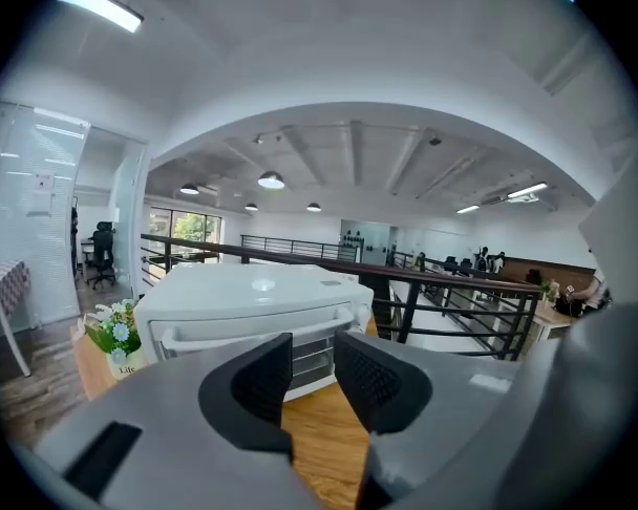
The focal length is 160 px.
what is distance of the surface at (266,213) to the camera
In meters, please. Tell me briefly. The estimated depth of the surface at (266,213) from the camera is 6.166 m.
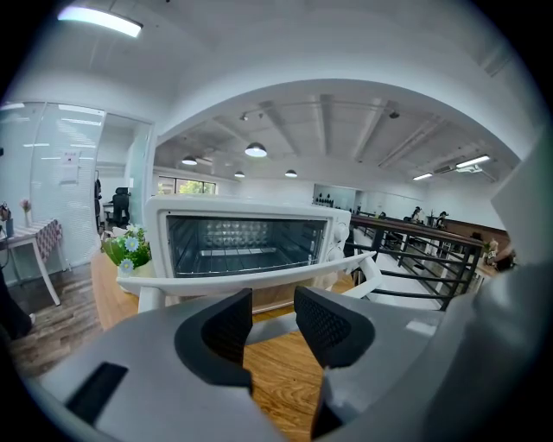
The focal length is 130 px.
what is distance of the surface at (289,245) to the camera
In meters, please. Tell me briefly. The estimated depth of the surface at (289,245) from the camera is 0.441 m.
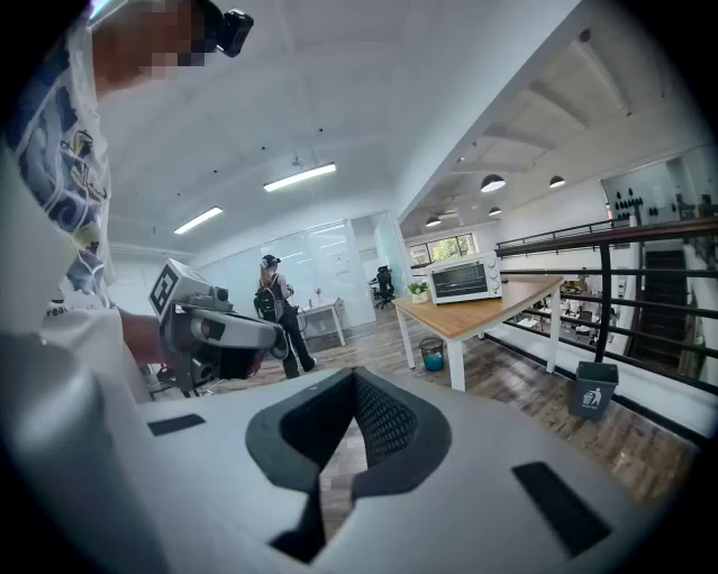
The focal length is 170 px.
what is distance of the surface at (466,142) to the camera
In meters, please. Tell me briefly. The estimated depth of the surface at (466,142) from the camera is 1.284 m.
